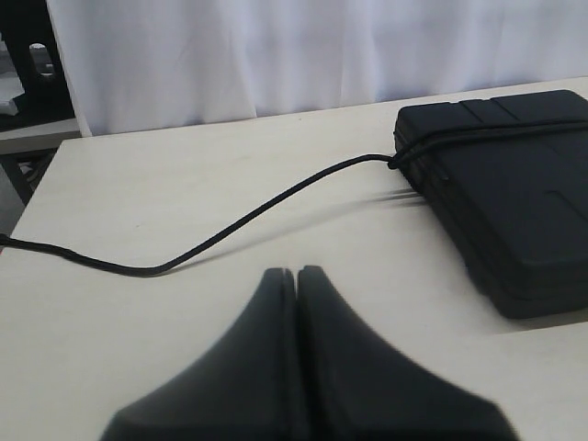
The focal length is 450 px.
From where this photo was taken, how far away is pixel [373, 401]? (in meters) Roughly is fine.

About 0.06 m from the camera.

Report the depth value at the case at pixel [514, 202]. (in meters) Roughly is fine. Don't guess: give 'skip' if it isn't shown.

Around 0.37 m.

